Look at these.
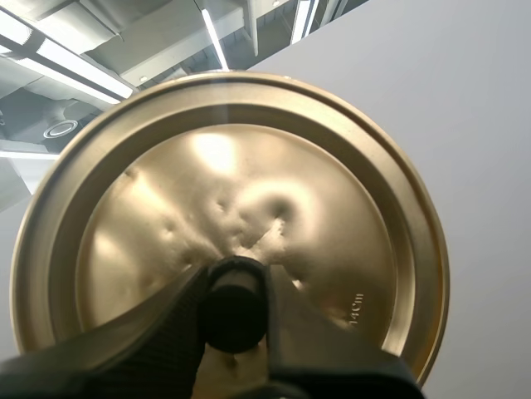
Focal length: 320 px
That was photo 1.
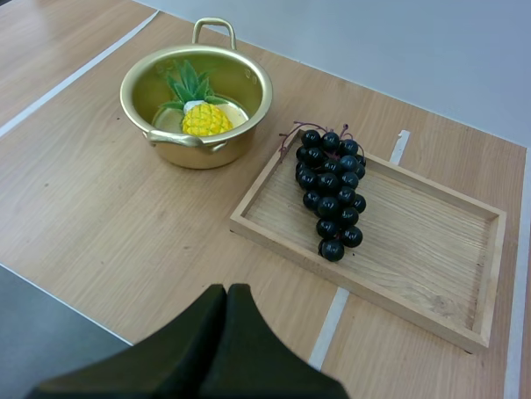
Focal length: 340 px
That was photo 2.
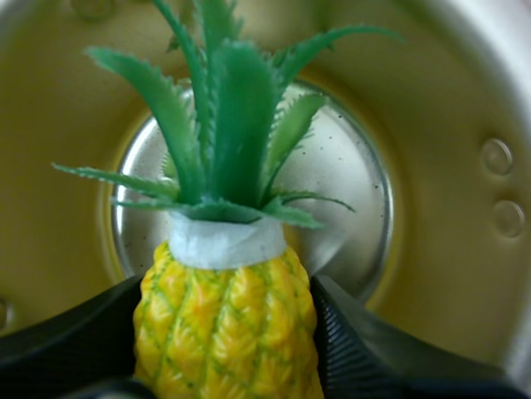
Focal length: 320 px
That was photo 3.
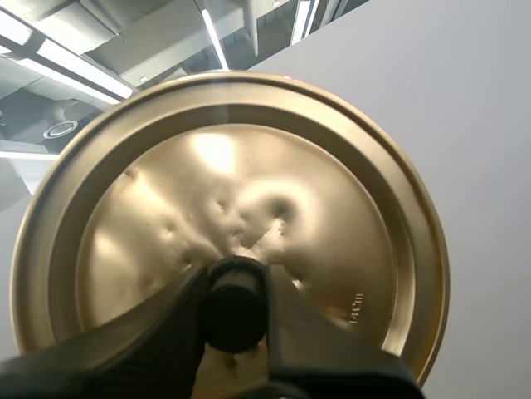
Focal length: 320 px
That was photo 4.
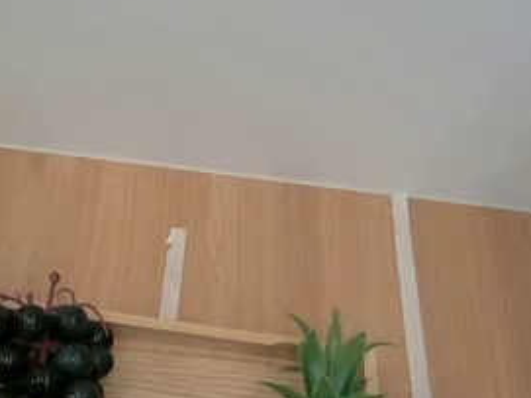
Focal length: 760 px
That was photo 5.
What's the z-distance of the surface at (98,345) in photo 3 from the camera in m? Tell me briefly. The surface at (98,345) in photo 3 sits about 0.08 m away.
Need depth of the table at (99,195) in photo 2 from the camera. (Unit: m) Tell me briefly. Estimated at 0.38 m.
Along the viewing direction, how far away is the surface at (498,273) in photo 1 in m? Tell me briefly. Around 0.32 m.
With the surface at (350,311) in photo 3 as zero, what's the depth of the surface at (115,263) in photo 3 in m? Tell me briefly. Close to 0.06 m.
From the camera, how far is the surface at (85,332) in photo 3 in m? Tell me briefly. It's roughly 0.08 m from the lens.
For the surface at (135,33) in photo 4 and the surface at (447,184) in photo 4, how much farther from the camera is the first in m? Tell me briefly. Looks like 1.53 m.
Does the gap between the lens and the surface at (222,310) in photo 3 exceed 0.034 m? Yes
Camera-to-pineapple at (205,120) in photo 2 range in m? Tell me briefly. 0.37 m or so.
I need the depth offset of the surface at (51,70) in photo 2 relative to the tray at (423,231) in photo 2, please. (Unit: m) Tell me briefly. Just about 0.12 m.
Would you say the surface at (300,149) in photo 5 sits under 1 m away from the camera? Yes
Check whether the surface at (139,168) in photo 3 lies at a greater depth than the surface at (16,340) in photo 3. Yes
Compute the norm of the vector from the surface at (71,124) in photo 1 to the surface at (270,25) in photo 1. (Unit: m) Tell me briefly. approx 1.71 m
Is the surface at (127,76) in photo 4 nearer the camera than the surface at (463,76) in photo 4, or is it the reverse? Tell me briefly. the surface at (463,76) in photo 4
